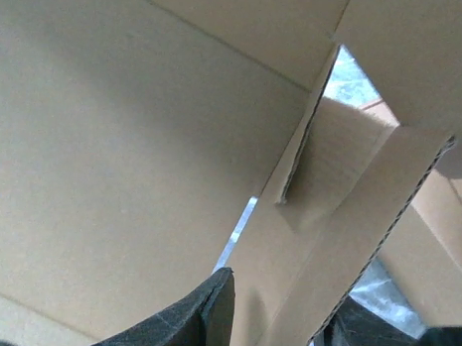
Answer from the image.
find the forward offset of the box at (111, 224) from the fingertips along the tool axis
About 1.8 in

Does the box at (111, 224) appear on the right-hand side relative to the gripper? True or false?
False

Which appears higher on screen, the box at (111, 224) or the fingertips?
The box at (111, 224)

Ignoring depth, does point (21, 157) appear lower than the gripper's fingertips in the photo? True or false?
False

